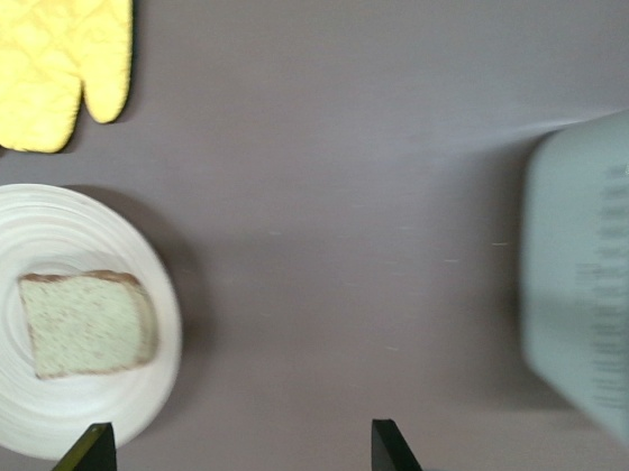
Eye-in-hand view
1. Moving the plate near (6, 232) toward the bread: up or down, as seen in the picture?
down
2. Picture the gripper moving 56 centimeters forward the way it points: would its fingertips end up short of the bread?
No.
3. Does moving the gripper forward 20 centimeters result in the fingertips stopping short of the plate near (6, 232)?
Yes.
4. In the camera view, which horizontal direction from the gripper is the bread in?
left
